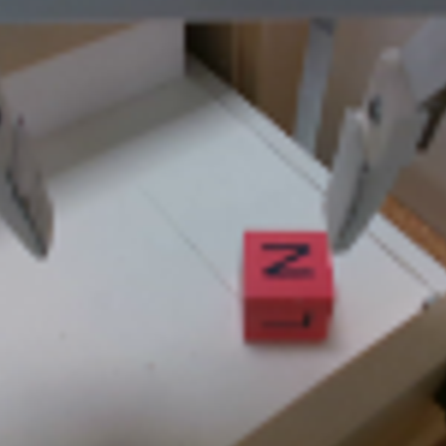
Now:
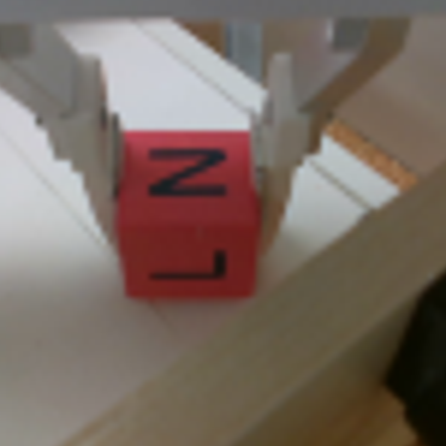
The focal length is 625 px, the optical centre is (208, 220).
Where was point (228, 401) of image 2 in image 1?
[364, 398]
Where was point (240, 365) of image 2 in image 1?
[368, 381]
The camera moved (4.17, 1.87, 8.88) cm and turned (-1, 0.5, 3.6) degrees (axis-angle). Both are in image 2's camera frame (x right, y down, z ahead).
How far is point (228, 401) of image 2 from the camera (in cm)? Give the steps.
Match in image 1: (364, 398)
Lens distortion: small
With the camera's turn undone = (364, 398) rotated by (1, -0.5, -3.6) degrees = (368, 376)
Disparity in x = 368 − 228 = 140 px
Pixels from centre = 368 − 208 = 160 px
Depth = (focal length × move right − pixels from centre × move ahead) / disparity = (625 × 4.17 − 160 × 8.88) / 140 = (2606.25 − 1420.8) / 140 = 1185.45 / 140 = 8.5 cm
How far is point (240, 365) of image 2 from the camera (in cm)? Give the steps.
Match in image 1: (368, 381)
Lens distortion: small
With the camera's turn undone = (368, 381) rotated by (1, -0.5, -3.6) degrees = (371, 359)
Disparity in x = 371 − 240 = 131 px
Pixels from centre = 371 − 208 = 163 px
Depth = (focal length × move right − pixels from centre × move ahead) / disparity = (625 × 4.17 − 163 × 8.88) / 131 = (2606.25 − 1447.44) / 131 = 1158.81 / 131 = 8.8 cm
